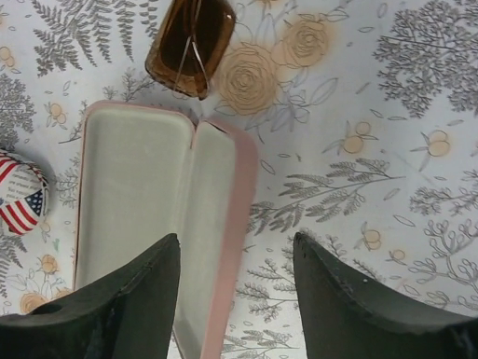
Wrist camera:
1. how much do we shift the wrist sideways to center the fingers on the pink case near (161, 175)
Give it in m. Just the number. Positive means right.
-0.053
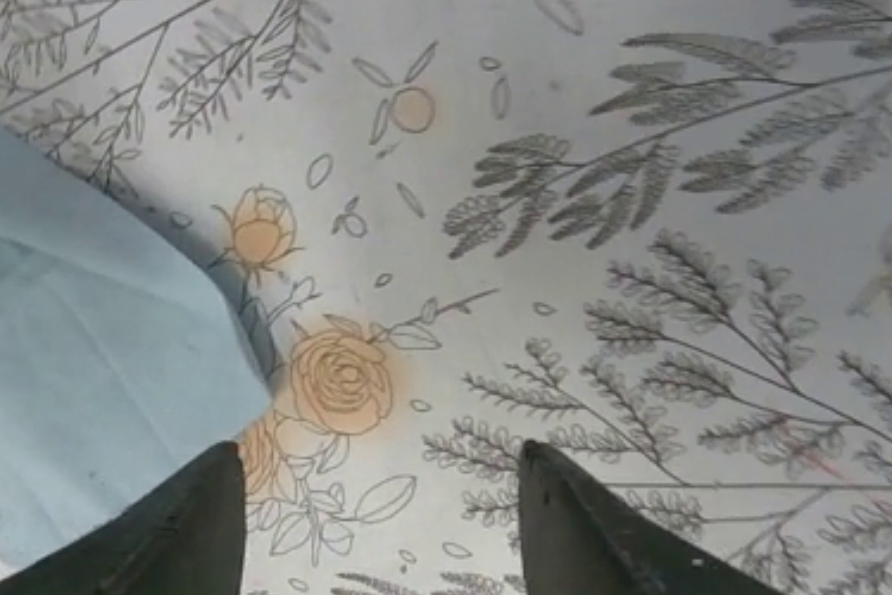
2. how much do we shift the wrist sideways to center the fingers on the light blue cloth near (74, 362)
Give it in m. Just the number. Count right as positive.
-0.082
